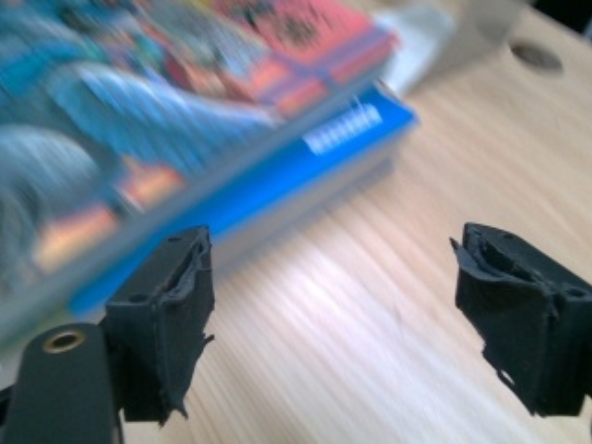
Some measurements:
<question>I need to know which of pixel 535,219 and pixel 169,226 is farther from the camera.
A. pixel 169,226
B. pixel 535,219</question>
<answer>B</answer>
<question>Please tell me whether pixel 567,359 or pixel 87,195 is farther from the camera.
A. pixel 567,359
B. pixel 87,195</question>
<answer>B</answer>
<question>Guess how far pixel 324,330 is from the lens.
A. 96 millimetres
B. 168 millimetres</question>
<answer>B</answer>
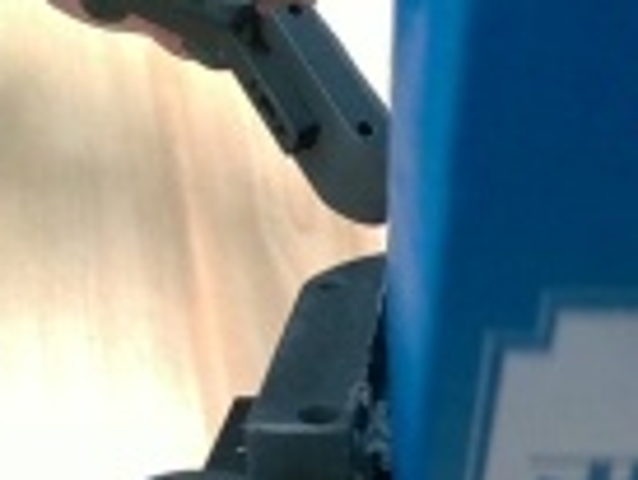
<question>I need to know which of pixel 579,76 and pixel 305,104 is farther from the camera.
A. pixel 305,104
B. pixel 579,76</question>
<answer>A</answer>
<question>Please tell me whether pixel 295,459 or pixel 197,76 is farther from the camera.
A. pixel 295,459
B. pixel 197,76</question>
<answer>B</answer>
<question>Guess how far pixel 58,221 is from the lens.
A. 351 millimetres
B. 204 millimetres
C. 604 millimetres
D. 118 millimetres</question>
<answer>A</answer>
